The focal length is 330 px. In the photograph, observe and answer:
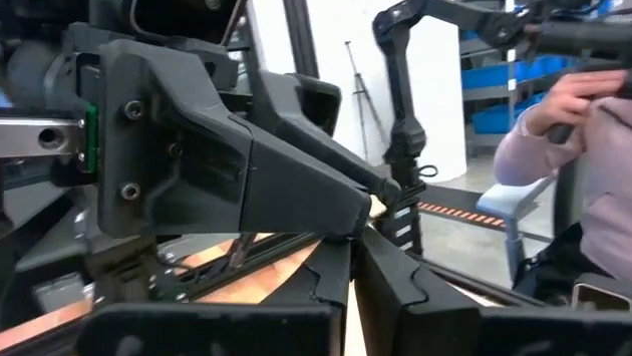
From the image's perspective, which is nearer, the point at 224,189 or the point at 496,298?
the point at 224,189

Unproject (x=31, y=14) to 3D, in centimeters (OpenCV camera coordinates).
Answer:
(-12.6, -7.3, 14.6)

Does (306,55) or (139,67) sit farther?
(306,55)

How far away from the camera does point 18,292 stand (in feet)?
2.140

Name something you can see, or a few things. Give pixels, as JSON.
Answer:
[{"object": "person", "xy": [572, 128]}]

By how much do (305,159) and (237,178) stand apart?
0.021 m

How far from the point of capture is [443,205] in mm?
2732

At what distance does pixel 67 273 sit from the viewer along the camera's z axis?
2.237ft

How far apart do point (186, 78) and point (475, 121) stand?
4.211m

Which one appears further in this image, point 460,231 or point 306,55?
point 460,231

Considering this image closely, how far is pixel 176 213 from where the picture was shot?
10.5 centimetres

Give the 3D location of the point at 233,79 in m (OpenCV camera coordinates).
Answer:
(-0.039, -0.046, 0.154)

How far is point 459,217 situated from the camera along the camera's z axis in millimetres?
2441

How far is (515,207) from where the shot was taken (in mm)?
747

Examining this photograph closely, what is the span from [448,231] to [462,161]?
1.524m

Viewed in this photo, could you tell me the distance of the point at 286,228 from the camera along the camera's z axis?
95 millimetres

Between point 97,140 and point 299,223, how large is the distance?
0.067m

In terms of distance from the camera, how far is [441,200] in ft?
9.315
